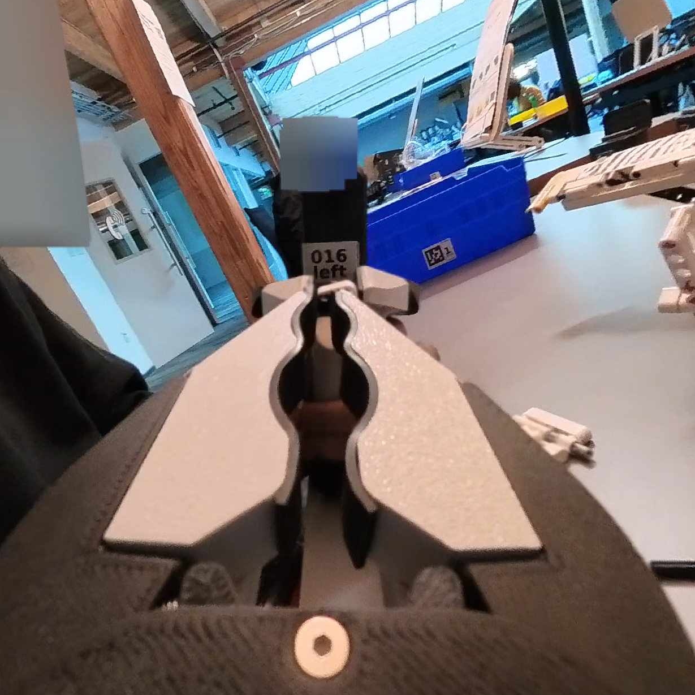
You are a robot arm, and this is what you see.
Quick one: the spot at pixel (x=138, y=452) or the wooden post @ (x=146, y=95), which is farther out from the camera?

the wooden post @ (x=146, y=95)

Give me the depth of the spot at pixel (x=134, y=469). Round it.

approx. 7 centimeters

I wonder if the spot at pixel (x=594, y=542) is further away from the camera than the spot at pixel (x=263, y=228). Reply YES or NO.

NO

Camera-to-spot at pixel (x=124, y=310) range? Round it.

approx. 450 centimeters

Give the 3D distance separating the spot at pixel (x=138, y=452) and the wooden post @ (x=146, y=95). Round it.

approx. 219 centimeters

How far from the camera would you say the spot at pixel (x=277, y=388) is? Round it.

approx. 9 centimeters

